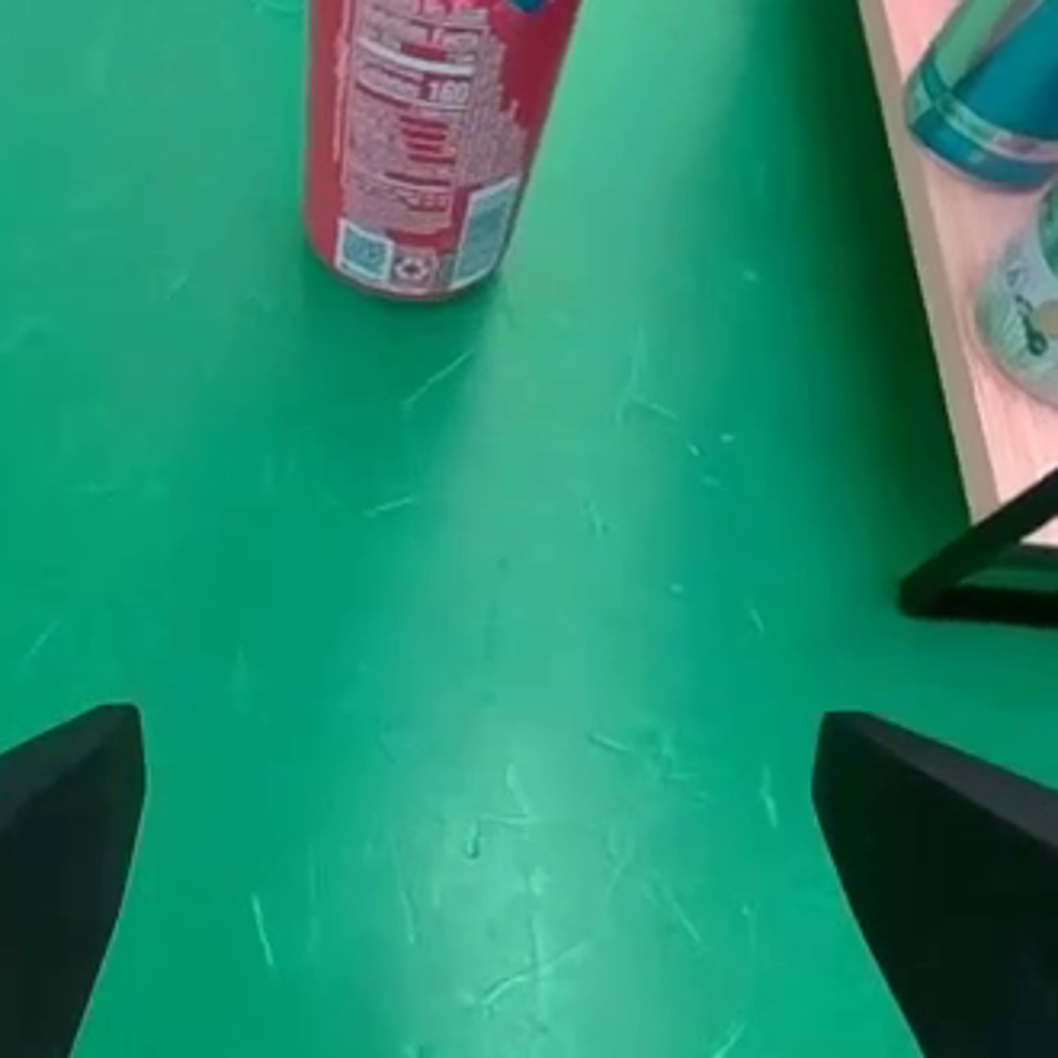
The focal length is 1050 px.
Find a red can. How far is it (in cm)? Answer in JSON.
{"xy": [434, 62], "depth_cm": 24.3}
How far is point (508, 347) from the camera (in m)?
0.318
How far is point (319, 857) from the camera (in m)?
0.249
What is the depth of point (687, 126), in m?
0.367
